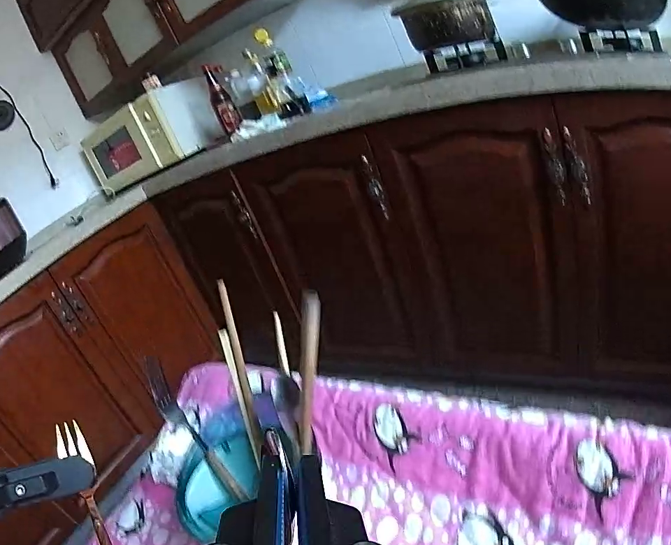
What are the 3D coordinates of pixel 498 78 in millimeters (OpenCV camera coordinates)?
(303, -367, 700)

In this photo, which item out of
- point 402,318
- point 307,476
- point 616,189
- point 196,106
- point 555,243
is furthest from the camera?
point 196,106

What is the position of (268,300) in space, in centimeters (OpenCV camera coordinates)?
(-20.9, 8.6, 134.7)

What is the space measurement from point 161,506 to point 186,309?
1.086 m

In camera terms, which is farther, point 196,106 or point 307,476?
point 196,106

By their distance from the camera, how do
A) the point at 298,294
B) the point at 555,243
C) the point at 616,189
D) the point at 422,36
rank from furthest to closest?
the point at 298,294, the point at 422,36, the point at 555,243, the point at 616,189

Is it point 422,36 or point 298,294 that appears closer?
point 422,36

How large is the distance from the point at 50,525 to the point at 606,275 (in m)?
1.646

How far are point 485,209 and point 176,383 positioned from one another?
1132 millimetres

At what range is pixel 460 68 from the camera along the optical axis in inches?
36.62

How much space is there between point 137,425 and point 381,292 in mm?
880

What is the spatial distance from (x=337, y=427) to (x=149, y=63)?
1507 millimetres

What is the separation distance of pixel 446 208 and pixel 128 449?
118.0cm

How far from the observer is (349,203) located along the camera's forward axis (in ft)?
3.364

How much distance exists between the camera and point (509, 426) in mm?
322

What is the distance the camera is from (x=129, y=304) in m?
1.250

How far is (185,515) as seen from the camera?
27.0cm

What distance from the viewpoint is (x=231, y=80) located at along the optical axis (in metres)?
1.337

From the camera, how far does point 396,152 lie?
90.1 cm

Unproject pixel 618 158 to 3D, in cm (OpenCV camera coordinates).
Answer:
(53.6, -24.2, 67.2)

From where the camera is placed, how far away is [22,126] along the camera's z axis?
1397 millimetres

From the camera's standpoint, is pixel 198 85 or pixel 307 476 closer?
pixel 307 476

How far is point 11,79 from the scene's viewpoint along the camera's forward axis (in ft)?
4.393
